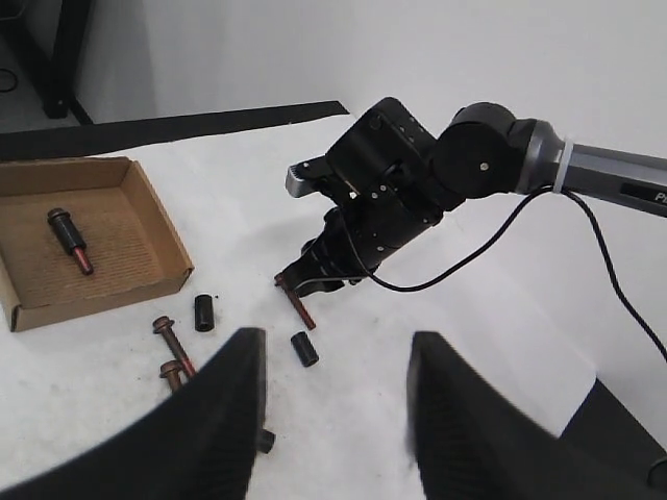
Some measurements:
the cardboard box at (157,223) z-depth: 53 cm
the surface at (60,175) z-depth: 52 cm
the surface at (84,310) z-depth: 46 cm
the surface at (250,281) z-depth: 58 cm
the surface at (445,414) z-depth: 9 cm
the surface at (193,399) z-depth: 8 cm
